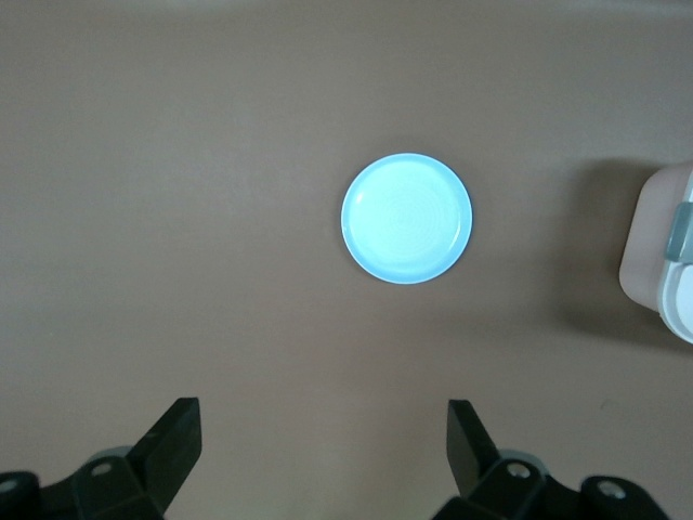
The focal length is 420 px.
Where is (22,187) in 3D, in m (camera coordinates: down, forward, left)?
(-0.121, 0.657, 0.518)

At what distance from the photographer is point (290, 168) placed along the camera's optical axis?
623 millimetres

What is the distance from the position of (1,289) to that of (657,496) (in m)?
1.093

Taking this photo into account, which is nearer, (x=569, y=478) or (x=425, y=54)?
(x=425, y=54)

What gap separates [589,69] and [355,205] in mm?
373

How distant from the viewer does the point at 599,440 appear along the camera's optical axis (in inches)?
25.19

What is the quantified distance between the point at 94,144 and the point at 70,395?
415mm

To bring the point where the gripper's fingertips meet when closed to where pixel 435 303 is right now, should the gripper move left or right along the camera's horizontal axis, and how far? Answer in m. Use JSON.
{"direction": "right", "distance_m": 0.140}

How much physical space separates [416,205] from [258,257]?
0.250m

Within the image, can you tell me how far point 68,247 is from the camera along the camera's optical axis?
0.664m

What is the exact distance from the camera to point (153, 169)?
0.638 metres

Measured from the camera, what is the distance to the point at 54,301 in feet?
2.222

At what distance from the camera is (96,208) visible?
0.653m

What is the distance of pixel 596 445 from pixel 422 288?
36.4cm

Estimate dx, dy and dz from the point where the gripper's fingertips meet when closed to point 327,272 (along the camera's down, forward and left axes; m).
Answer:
(-0.050, 0.474, 0.024)

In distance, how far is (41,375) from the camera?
696mm

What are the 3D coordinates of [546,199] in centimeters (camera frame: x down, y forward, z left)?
(-9.3, 60.1, -28.3)

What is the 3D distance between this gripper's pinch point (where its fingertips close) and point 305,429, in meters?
0.551

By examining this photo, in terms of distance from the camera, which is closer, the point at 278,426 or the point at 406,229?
the point at 406,229

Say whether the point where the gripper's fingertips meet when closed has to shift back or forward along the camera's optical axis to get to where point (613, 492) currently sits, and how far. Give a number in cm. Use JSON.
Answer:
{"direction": "back", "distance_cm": 7.0}

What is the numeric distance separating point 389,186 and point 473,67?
0.203 m

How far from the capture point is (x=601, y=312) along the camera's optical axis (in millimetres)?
615

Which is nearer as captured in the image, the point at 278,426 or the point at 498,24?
the point at 498,24

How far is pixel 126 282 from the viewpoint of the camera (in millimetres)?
664

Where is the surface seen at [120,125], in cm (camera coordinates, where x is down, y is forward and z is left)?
(-21.2, 63.3, 34.9)
